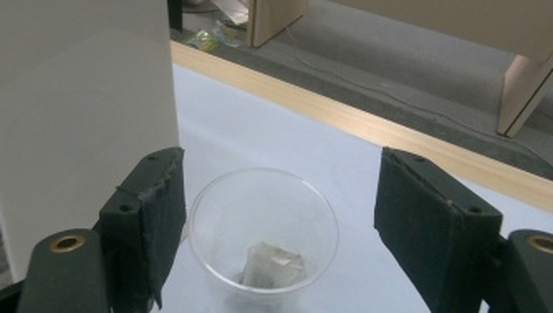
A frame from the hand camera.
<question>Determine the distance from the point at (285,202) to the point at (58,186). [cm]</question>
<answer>11.1</answer>
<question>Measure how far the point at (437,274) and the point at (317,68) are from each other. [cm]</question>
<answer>165.0</answer>
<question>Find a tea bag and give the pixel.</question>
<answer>(274,265)</answer>
